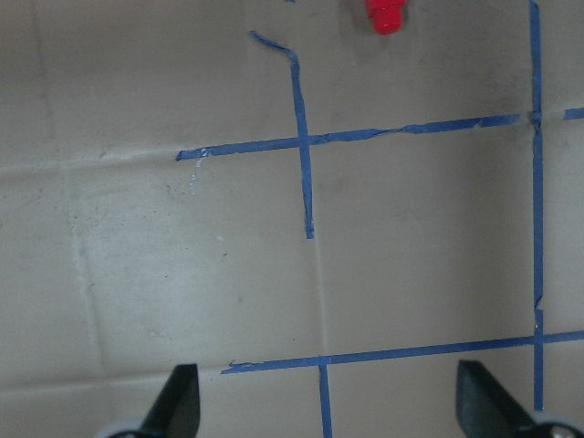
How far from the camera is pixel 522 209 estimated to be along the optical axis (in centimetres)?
44.4

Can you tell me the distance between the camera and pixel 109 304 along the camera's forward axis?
462 mm

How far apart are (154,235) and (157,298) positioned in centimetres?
7.0

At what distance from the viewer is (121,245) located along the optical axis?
0.452 metres

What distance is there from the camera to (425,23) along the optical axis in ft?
1.364

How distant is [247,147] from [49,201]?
0.710 ft

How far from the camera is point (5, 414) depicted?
0.484m

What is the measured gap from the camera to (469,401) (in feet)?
0.438

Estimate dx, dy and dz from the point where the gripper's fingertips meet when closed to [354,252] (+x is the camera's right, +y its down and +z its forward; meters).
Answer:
(0.053, -0.022, 0.292)

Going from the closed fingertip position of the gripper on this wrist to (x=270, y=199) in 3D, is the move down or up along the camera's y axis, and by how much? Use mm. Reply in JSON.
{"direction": "up", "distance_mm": 78}

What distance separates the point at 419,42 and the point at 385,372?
13.82 inches

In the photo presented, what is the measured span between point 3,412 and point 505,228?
0.598m

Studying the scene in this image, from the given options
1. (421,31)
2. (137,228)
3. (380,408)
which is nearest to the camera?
(421,31)

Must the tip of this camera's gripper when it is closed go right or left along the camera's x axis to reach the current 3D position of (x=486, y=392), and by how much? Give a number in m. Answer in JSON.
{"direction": "right", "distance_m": 0.044}

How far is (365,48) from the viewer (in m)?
0.420

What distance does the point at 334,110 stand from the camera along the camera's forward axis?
42.9 cm

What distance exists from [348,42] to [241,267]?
0.835 feet

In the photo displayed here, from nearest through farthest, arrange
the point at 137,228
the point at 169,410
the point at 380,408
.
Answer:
the point at 169,410 → the point at 137,228 → the point at 380,408

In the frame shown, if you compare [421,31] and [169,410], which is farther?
[421,31]

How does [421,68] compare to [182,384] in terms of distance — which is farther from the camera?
[421,68]

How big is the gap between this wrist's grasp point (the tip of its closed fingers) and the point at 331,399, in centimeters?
35.2

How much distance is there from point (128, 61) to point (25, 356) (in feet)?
1.125

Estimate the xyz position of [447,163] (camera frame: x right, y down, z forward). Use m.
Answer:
(0.158, -0.057, 0.437)

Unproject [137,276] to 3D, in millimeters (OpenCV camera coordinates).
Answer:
(-169, 61, 457)

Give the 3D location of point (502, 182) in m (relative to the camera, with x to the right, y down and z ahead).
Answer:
(0.216, -0.038, 0.440)

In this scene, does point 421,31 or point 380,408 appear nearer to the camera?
point 421,31

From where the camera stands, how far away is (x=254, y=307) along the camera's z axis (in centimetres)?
46.2
